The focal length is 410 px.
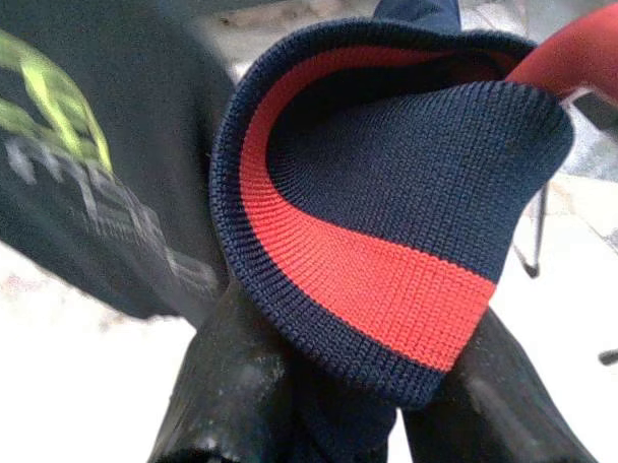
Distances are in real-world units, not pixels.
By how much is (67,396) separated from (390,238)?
71.6cm

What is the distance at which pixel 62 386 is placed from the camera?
0.622 meters

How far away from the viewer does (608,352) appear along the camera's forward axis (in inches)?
29.37

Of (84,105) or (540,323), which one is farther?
(540,323)

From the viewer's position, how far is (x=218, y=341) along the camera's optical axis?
2.41 inches

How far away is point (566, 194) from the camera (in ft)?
3.153

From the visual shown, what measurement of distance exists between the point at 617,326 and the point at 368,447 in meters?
0.941

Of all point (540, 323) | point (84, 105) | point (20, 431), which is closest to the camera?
point (84, 105)

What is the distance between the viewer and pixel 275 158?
0.070 m

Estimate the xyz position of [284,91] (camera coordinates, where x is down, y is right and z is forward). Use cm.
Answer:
(-2.2, -0.4, 6.4)

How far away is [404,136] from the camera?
2.47 inches

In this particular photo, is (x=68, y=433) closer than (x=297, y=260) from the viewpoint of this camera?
No

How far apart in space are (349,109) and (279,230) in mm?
26

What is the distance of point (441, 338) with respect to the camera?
2.18 inches

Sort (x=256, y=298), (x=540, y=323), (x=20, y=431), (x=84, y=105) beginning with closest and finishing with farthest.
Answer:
(x=256, y=298)
(x=84, y=105)
(x=20, y=431)
(x=540, y=323)

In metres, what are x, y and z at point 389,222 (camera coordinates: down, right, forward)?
(-0.001, 0.012, 0.060)

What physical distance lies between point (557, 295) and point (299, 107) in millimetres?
911

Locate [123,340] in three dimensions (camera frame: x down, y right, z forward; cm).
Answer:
(17.7, -30.1, 66.2)

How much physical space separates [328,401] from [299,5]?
1.272 m

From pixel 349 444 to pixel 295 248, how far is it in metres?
0.041

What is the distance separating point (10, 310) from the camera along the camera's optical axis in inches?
26.26

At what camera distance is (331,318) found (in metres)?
0.058

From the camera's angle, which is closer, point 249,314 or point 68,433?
point 249,314
